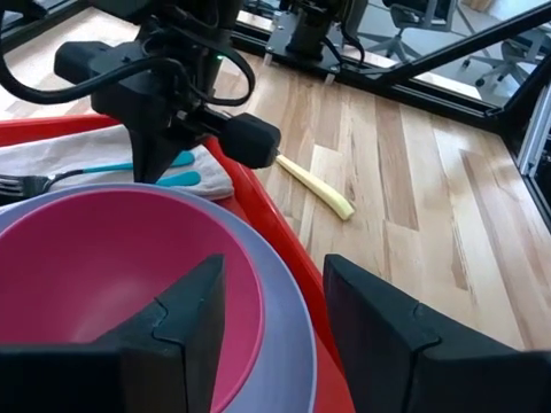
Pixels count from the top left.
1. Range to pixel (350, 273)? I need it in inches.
approximately 3.6 inches
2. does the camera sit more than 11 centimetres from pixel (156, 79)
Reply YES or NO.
YES
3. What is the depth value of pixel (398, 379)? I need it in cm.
approximately 6.6 centimetres
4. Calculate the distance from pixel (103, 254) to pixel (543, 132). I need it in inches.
approximately 25.5 inches
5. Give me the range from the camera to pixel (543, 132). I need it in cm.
approximately 59.6 centimetres
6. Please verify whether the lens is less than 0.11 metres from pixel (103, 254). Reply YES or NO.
NO
